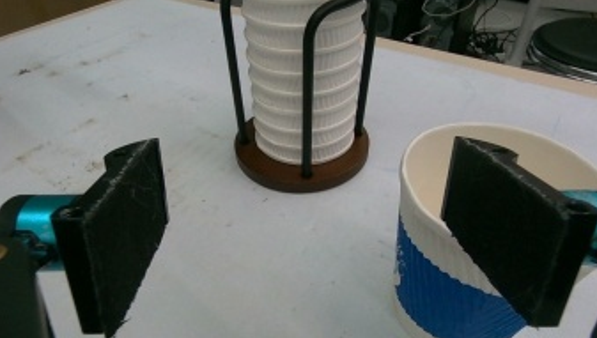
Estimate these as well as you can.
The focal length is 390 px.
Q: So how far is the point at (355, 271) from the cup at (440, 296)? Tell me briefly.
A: About 7.3 cm, straight-line.
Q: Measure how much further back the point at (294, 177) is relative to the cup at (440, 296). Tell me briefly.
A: 11.7 cm more distance.
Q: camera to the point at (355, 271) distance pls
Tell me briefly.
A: Roughly 22.4 cm from the viewpoint.
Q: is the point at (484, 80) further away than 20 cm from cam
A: Yes.
